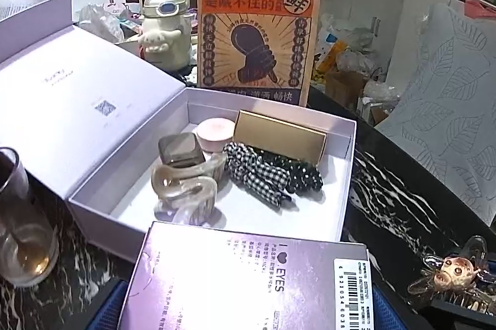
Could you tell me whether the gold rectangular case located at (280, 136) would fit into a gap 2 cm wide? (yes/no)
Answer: no
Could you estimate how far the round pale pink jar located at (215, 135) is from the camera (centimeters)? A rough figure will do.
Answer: 35 cm
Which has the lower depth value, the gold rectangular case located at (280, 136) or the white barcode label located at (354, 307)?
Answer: the white barcode label
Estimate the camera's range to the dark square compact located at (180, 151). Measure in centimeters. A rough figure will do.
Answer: 31 cm
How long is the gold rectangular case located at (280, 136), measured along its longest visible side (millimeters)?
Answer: 100 mm
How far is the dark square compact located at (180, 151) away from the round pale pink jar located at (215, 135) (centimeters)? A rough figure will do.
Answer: 6 cm
